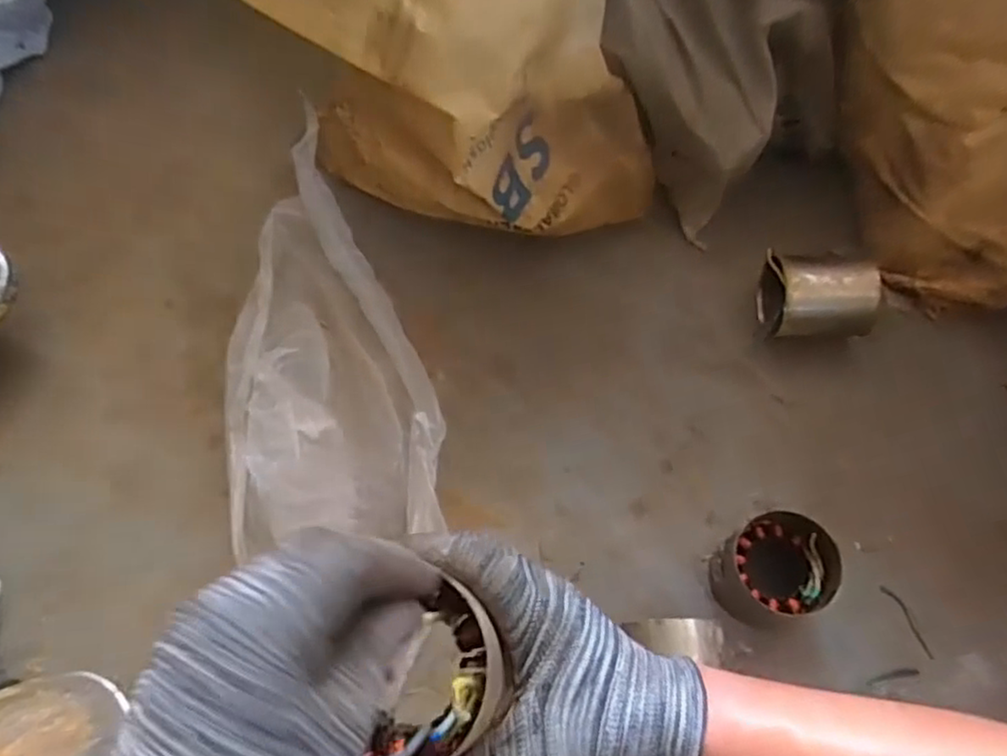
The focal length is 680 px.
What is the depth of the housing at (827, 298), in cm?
76.6
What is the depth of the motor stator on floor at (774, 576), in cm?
64.8
